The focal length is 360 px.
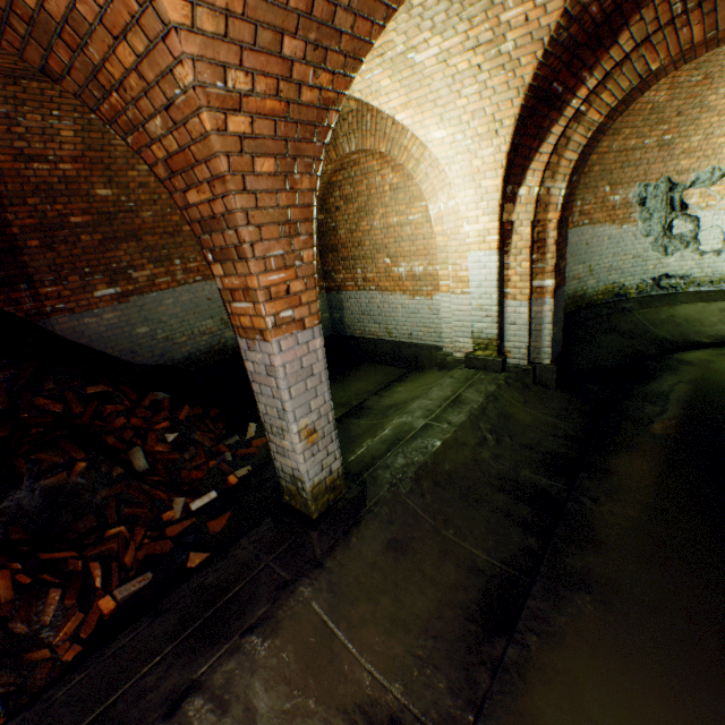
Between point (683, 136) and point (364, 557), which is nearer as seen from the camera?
point (364, 557)

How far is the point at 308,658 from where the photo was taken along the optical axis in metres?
2.42

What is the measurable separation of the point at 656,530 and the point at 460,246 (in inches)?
167

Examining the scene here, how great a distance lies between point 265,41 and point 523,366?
5121mm

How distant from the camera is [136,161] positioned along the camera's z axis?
535cm

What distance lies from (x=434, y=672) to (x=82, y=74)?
4.16 m

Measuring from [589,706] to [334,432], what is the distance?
2389mm

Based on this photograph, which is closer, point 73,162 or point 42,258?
point 73,162

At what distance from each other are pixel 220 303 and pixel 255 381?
5.18 m

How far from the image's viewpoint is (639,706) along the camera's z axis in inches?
86.5

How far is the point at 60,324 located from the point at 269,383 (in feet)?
15.9

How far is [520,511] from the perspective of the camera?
3535 mm

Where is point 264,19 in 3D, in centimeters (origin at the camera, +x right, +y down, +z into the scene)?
(-46, -162, 171)

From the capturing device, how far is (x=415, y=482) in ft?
12.1

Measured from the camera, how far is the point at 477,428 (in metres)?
4.55

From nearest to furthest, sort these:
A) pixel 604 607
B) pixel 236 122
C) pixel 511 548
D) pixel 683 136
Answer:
pixel 236 122, pixel 604 607, pixel 511 548, pixel 683 136

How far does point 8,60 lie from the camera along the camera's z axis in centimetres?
325

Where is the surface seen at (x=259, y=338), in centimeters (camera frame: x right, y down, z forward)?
(-72, -17, 254)

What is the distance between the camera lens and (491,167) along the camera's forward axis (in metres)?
4.71

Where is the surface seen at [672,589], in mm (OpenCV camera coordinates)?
(2394, 1755, 2801)

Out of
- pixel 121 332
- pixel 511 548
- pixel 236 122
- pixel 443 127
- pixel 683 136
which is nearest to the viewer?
pixel 236 122

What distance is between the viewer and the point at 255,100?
1892 millimetres

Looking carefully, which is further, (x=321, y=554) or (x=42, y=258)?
(x=42, y=258)
